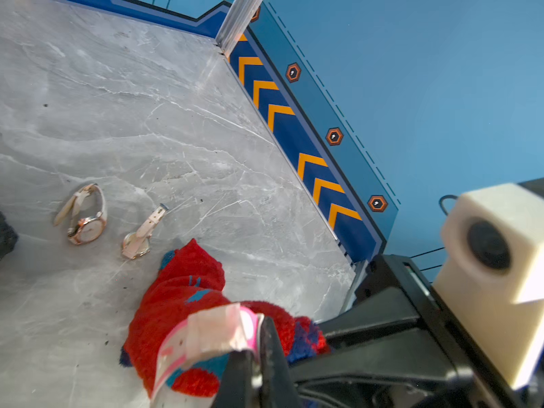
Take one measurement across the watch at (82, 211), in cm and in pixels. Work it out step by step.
Real span: about 5.0 cm
Opposite edges: (69, 199), (102, 231)
Span in the image = sqrt((102 - 69)^2 + (231 - 199)^2) = 46 px
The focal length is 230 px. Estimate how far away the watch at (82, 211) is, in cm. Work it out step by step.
Distance = focal length * real span / span in the image = 230 * 5.0 / 46 = 25.0 cm
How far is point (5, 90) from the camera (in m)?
0.272
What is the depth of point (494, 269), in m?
0.092
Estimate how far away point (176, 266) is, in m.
0.277
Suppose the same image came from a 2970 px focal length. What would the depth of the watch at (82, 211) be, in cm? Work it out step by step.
Distance = focal length * real span / span in the image = 2970 * 5.0 / 46 = 322.8 cm
